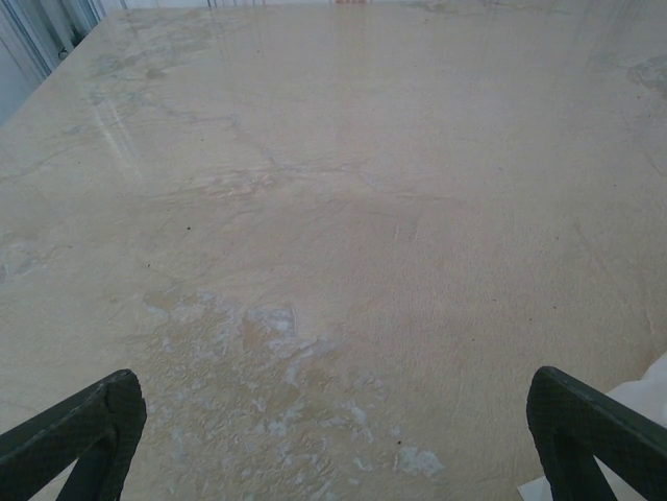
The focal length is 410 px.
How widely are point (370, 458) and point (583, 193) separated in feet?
0.589

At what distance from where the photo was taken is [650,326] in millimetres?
170

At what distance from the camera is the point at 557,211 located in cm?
21.3

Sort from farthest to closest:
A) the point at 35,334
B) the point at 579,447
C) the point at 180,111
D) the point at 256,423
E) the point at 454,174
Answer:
1. the point at 180,111
2. the point at 454,174
3. the point at 35,334
4. the point at 256,423
5. the point at 579,447

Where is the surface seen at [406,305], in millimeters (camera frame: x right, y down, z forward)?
(35, 26, 182)

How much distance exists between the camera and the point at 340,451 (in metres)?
0.145

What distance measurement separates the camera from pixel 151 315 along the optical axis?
0.605 feet

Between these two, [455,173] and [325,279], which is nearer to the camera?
[325,279]

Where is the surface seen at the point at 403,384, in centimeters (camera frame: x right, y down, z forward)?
(2.9, 5.4, 16.0)

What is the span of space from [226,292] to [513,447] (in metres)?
0.133

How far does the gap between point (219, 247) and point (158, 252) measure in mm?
31

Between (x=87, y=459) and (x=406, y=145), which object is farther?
(x=406, y=145)

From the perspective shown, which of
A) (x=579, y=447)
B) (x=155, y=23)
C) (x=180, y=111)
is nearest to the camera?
(x=579, y=447)

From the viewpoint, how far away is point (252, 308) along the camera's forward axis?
18.5 centimetres

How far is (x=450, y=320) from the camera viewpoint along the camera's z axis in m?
0.176

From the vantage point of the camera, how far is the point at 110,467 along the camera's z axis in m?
0.084

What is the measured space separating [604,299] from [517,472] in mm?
89

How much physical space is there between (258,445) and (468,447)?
76 mm

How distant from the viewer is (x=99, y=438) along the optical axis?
0.277 ft

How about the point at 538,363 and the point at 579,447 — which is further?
the point at 538,363

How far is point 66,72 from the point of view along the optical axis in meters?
0.335

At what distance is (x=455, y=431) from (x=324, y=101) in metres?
0.226

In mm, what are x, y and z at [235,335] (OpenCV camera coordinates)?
(-41, 38, 176)
